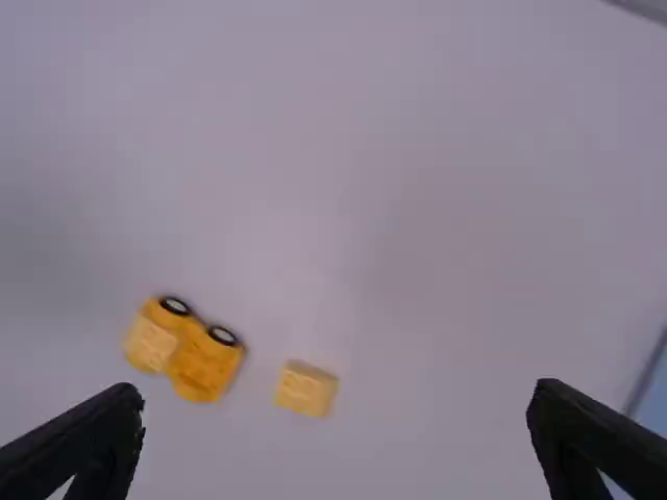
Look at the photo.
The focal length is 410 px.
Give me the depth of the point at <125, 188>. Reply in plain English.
It's about 0.365 metres away.
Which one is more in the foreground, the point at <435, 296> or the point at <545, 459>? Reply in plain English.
Closer: the point at <545, 459>
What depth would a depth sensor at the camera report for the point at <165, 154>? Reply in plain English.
That's 0.361 metres.
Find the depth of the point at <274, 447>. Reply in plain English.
Somewhere near 0.361 metres.
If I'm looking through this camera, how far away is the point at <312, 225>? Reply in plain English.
The point at <312, 225> sits about 0.352 metres away.
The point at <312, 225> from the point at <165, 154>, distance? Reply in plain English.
Close to 0.146 metres.
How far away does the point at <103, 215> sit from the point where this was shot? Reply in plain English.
I'd estimate 0.367 metres.
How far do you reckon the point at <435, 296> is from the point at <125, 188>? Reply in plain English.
They're about 0.289 metres apart.
